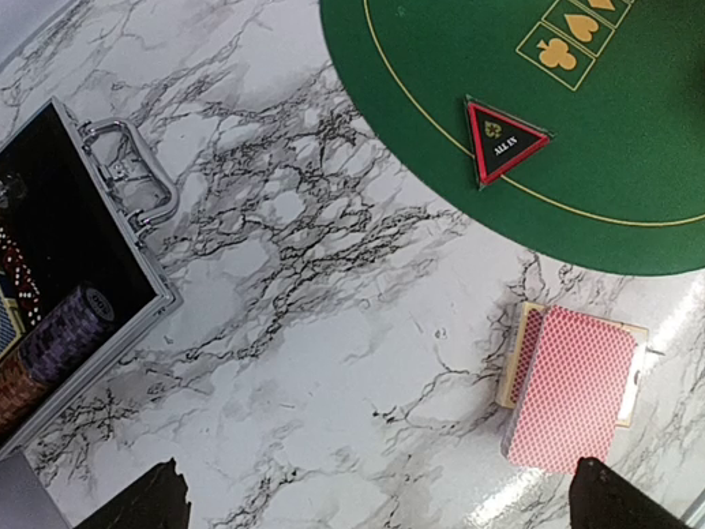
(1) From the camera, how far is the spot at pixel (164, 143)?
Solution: Approximately 32.0 centimeters.
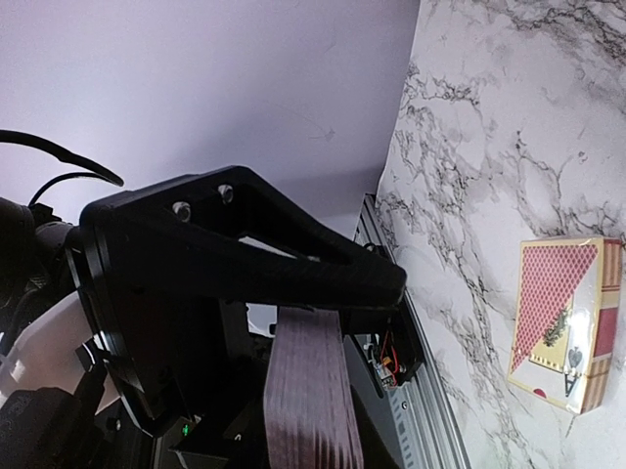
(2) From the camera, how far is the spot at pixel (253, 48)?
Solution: Approximately 41.3 centimeters.
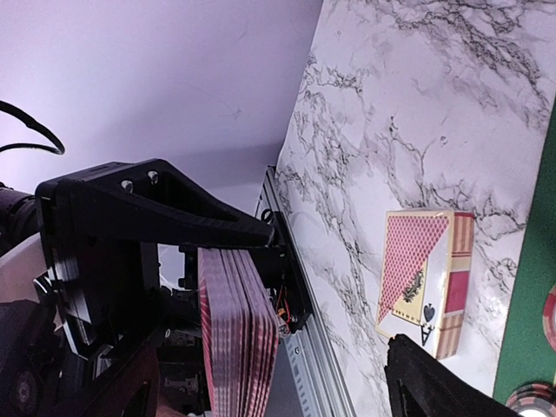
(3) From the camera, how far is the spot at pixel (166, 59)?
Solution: Approximately 41.6 centimeters.
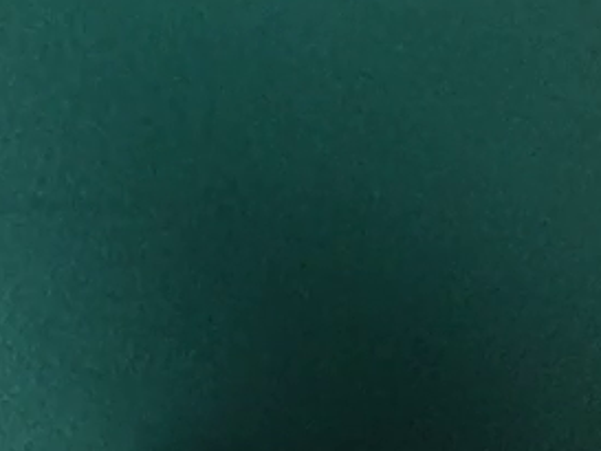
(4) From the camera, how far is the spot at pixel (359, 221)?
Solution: Approximately 10.9 centimeters.
